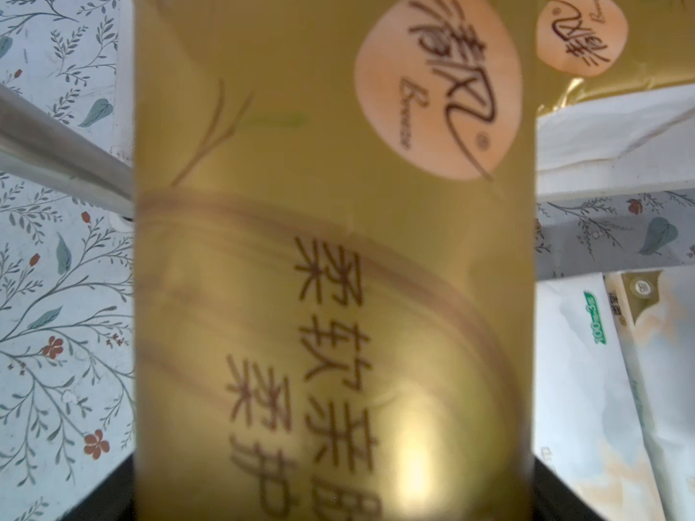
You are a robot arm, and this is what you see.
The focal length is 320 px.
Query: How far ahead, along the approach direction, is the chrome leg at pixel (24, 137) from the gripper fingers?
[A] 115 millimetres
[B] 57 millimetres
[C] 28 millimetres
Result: B
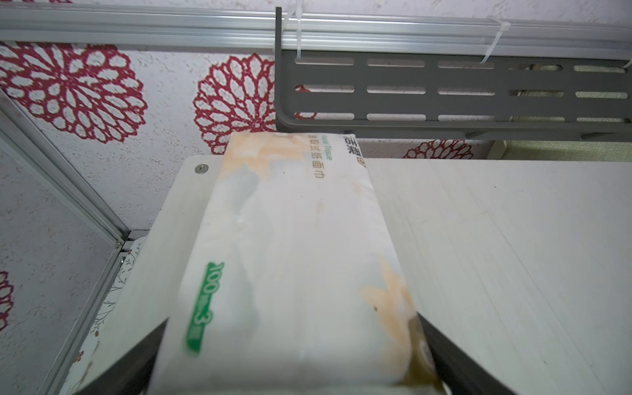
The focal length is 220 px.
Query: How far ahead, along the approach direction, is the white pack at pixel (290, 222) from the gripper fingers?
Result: 16 millimetres
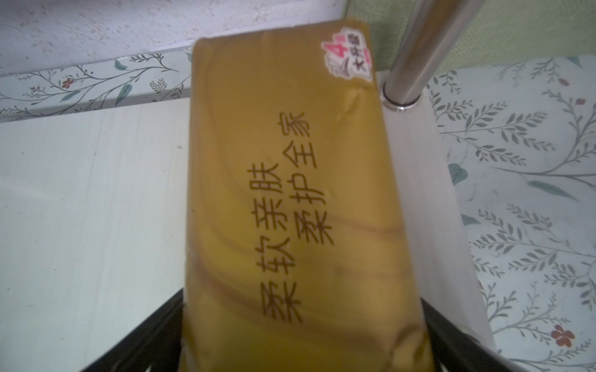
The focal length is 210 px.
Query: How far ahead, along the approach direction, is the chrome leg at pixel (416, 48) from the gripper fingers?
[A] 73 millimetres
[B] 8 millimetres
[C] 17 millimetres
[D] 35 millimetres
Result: A
